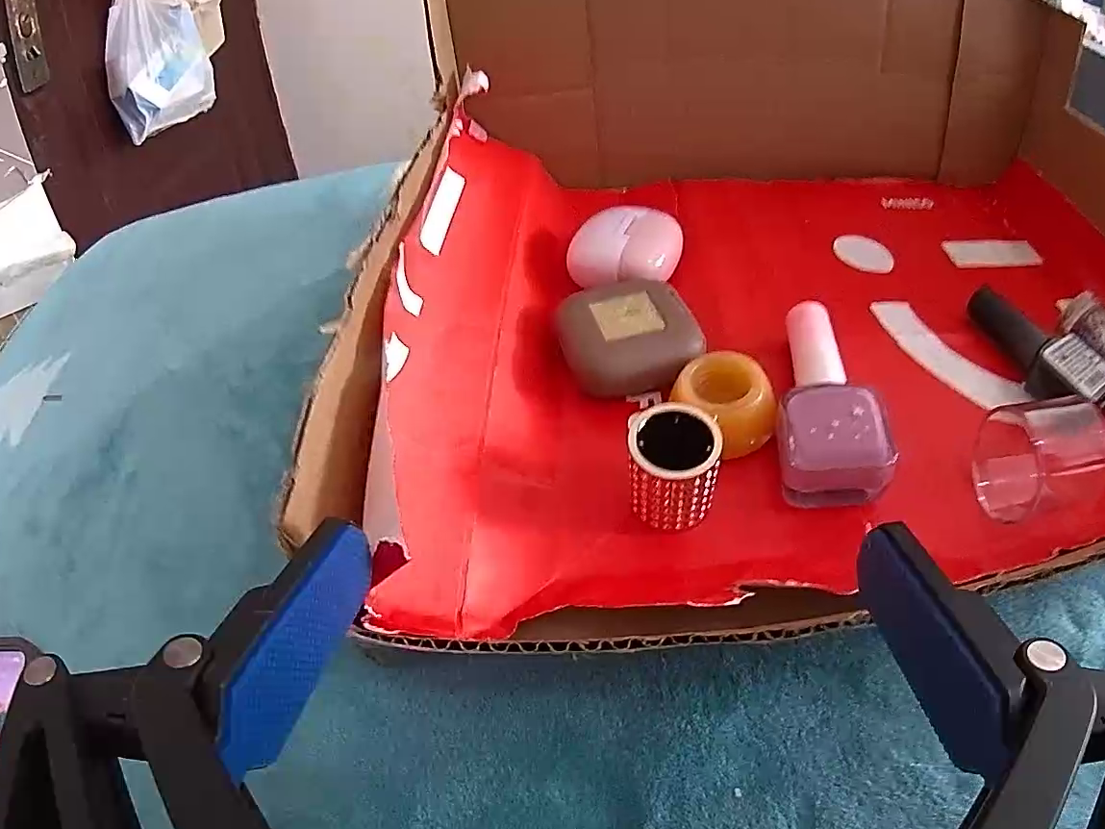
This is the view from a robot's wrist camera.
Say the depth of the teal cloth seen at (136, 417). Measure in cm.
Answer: It's about 21.3 centimetres away.
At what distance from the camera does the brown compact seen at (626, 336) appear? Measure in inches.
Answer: 8.1 inches or so.
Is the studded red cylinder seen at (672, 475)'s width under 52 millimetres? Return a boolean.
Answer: True
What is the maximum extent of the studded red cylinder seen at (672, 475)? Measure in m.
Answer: close to 0.038 metres
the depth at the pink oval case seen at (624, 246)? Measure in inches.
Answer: Somewhere near 9.4 inches.
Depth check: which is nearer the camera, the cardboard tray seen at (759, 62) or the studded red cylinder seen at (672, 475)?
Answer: Closer: the studded red cylinder
